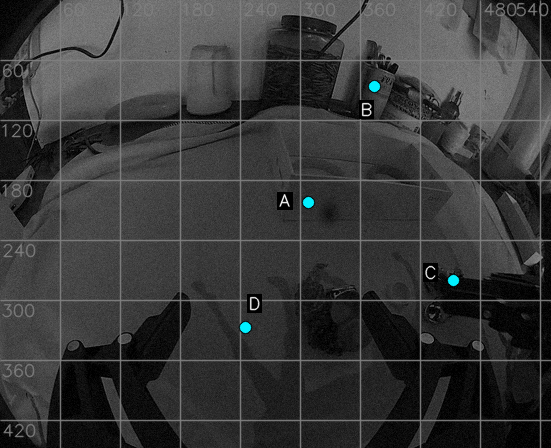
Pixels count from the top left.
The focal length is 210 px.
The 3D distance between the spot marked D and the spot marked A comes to 9.8cm.
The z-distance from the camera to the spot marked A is 15.6cm.
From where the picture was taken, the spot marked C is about 12.9cm away.
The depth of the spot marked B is 28.7cm.
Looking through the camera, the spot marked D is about 11.8cm away.
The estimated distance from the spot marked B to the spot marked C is 34.8cm.
